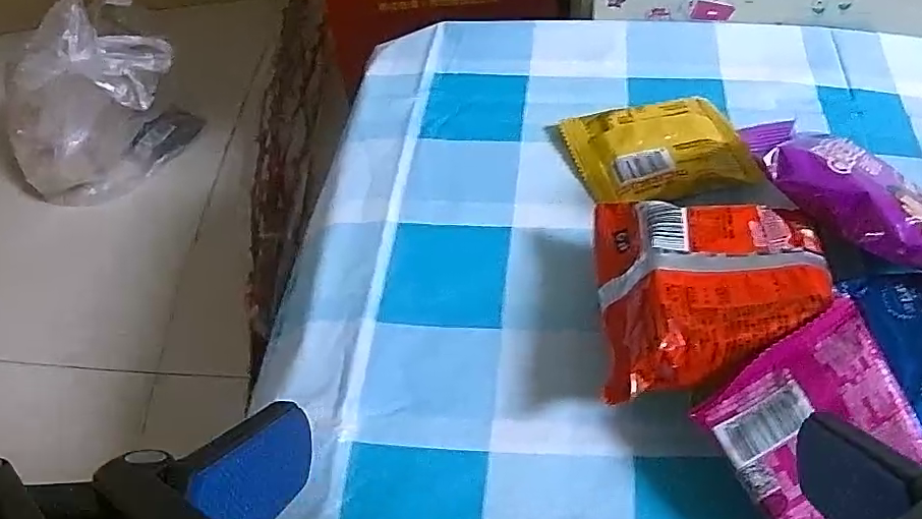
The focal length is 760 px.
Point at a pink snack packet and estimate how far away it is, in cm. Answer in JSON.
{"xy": [829, 363], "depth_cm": 24.7}
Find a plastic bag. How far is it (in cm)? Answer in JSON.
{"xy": [89, 133], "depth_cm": 66.9}
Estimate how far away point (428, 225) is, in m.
0.347
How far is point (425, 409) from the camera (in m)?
0.288
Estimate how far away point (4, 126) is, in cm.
80.1
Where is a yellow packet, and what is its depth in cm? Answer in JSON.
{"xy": [659, 152], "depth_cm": 35.5}
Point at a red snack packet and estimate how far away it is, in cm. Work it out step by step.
Location: (705, 285)
Opposite edges: (600, 304), (830, 291)
Apparent size = sqrt((830 - 600)^2 + (304 - 291)^2) = 230 px
Actual size ≈ 8.7 cm
Depth = focal length * actual size / apparent size = 760 * 8.7 / 230 = 28.7 cm
